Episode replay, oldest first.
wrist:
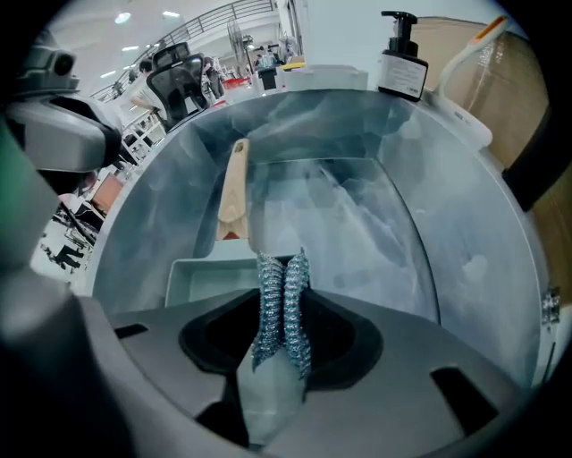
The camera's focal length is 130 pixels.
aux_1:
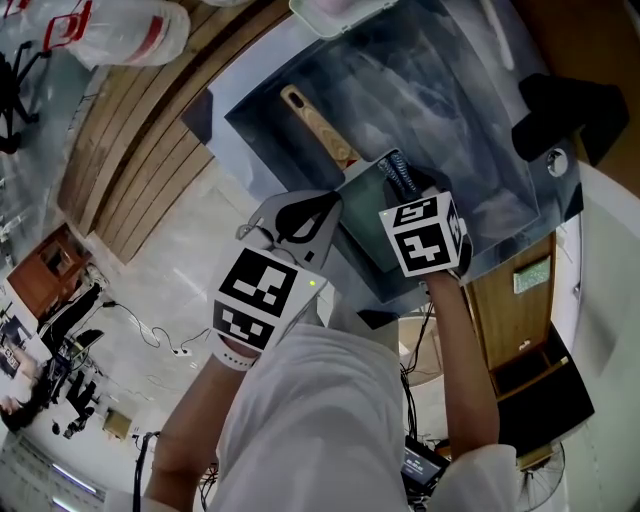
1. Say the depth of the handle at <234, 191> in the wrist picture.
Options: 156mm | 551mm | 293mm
156mm
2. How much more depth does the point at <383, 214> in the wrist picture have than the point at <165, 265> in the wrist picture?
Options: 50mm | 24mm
50mm
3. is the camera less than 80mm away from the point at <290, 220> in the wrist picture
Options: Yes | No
No
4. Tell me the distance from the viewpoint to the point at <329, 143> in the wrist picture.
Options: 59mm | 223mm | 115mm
223mm
